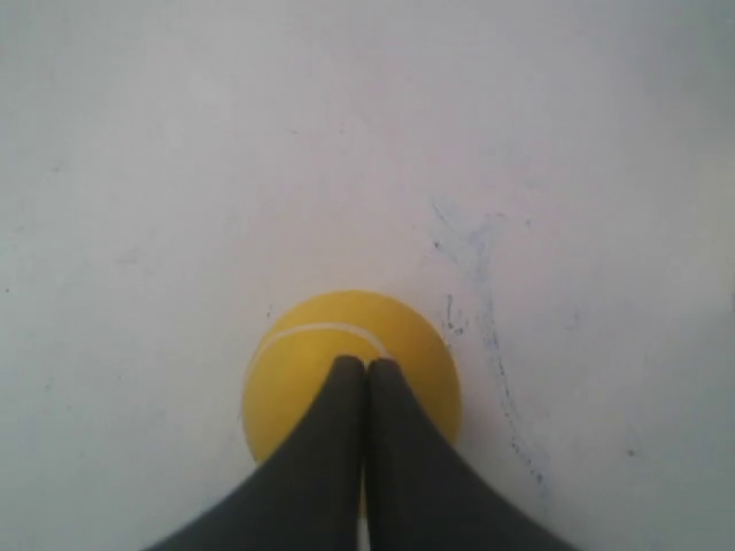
<question>How far away from the viewer does point (188, 59) sit? Answer in cm. Leave out the unit.</question>
<answer>20</answer>
<question>How far is point (252, 527) to point (52, 401)? Answer in cm. Leave out the unit.</question>
<answer>15</answer>
<question>How far is point (656, 377) from where the picture was taken? Answer in cm. Leave out the unit.</question>
<answer>18</answer>
<question>i need the depth for point (52, 401)
Answer in cm. Leave out the unit.</question>
<answer>19</answer>
<question>How much distance separates the camera from point (35, 381)? Answer in cm. Leave out the unit.</question>
<answer>19</answer>
<question>If I'm looking through this camera, how far away is point (501, 173)? Answer in cm. Leave out the unit.</question>
<answer>19</answer>
<question>Depth to point (426, 24), please. Answer in cm. Leave out the unit.</question>
<answer>20</answer>
